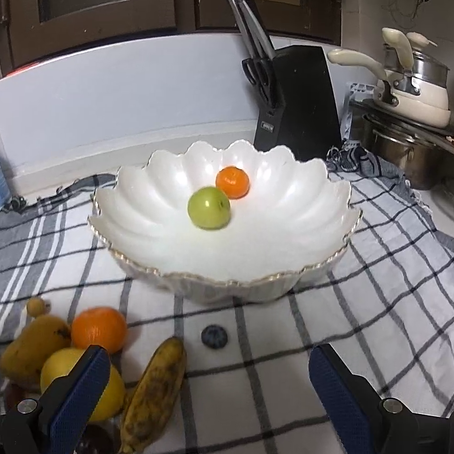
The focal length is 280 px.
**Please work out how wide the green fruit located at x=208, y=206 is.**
Just about 4.8 cm.

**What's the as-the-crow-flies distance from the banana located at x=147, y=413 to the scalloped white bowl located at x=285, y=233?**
The distance is about 24.8 cm.

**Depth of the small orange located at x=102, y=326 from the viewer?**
Its depth is about 20.4 cm.

